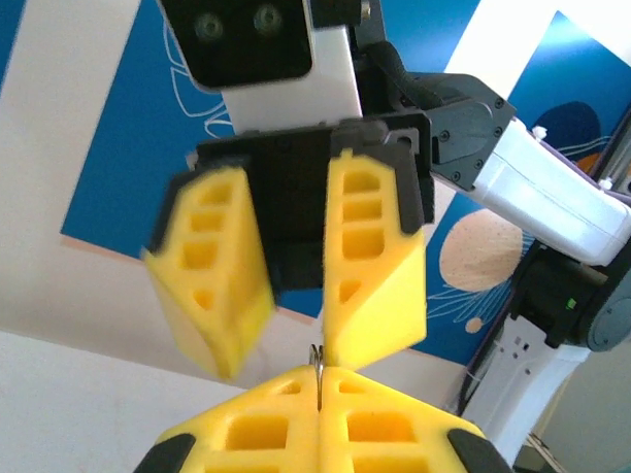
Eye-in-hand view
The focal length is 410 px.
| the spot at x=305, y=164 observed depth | 15 cm |
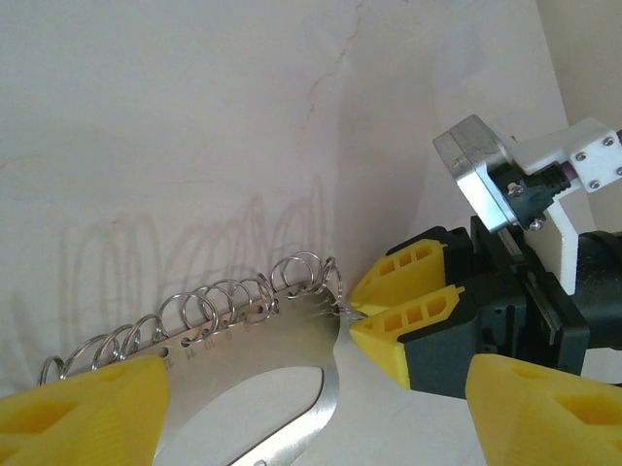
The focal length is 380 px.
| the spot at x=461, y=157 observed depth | 15 cm |
